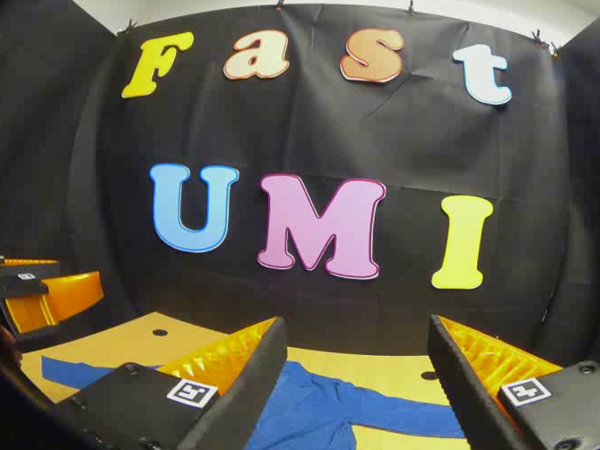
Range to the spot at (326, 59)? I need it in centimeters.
87.6
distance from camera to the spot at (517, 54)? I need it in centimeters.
78.2
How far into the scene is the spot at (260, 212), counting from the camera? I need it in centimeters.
89.0
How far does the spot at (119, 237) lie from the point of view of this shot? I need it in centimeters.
96.5
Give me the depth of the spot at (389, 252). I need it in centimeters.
84.0
